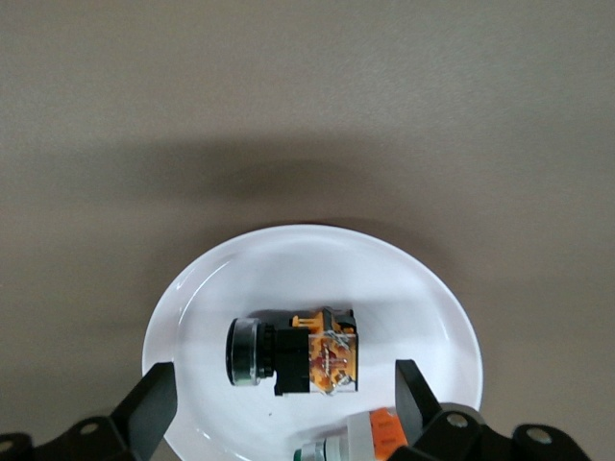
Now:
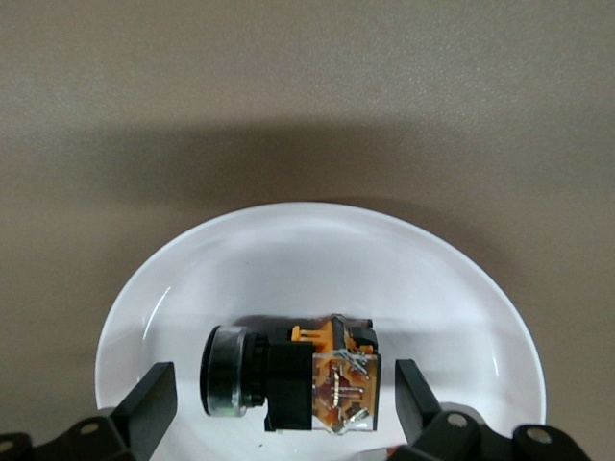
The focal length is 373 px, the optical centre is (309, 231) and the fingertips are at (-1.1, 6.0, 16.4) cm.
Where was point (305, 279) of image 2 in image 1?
[301, 280]
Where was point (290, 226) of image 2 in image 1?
[290, 241]
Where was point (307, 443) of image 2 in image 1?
[307, 407]
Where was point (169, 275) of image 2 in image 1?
[197, 280]
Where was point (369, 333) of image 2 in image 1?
[350, 319]
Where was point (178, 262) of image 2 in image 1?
[203, 272]
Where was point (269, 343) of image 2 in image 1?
[275, 329]
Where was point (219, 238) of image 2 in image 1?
[235, 252]
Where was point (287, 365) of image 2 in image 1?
[289, 344]
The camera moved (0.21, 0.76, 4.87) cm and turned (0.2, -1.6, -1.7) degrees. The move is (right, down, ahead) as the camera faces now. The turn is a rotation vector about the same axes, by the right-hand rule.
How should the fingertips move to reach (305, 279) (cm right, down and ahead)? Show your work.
Same point in image 1: (301, 280)
Lens distortion: small
With the camera's turn undone = (301, 280) rotated by (-0.2, 1.6, 1.7) degrees = (310, 281)
Shift in x = 310 - 305 = 5 px, too small to triangulate
Depth by eye ~ 15.3 cm
Right of the camera = (x - centre x) * depth / focal length = (305 - 309) * 15.3 / 373 = -0.2 cm
Down from the camera = (y - centre y) * depth / focal length = (279 - 231) * 15.3 / 373 = 2.0 cm
Offset = (right, down, depth) - fingertips = (-0.2, 2.0, 15.3) - (-1.1, 6.0, 16.4) = (0.9, -4.0, -1.1) cm
Would closing now pinch that exact spot? no
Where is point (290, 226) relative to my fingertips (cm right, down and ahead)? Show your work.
Same point in image 1: (290, 241)
Lens distortion: small
With the camera's turn undone = (290, 241) rotated by (-0.2, 1.6, 1.7) degrees = (300, 242)
Shift in y = 242 - 226 = 16 px
Pixels from centre = 242 - 231 = 11 px
Depth = (focal length * move down - pixels from centre * move ahead) / shift = (373 * 0.76 - 11 * 4.87) / 16 = (283.48 - 53.57) / 16 = 229.91 / 16 = 14.4 cm
Right of the camera = (x - centre x) * depth / focal length = (290 - 309) * 14.4 / 373 = -0.7 cm
Down from the camera = (y - centre y) * depth / focal length = (226 - 231) * 14.4 / 373 = -0.2 cm
Offset = (right, down, depth) - fingertips = (-0.7, -0.2, 14.4) - (-1.1, 6.0, 16.4) = (0.4, -6.2, -2.0) cm
Would closing now pinch that exact spot? no
